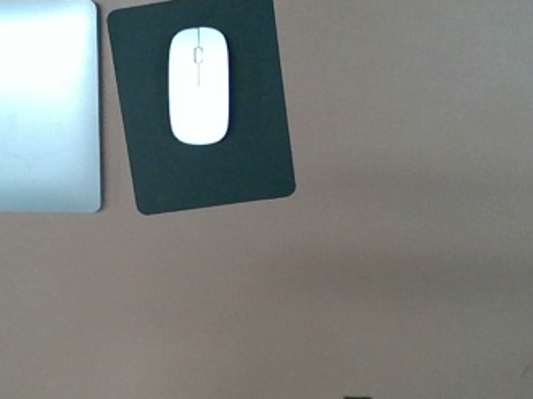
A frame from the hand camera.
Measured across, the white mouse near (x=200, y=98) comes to 2 inches.
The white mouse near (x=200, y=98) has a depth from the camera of 24 inches.
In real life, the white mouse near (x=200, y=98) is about 4 inches long.
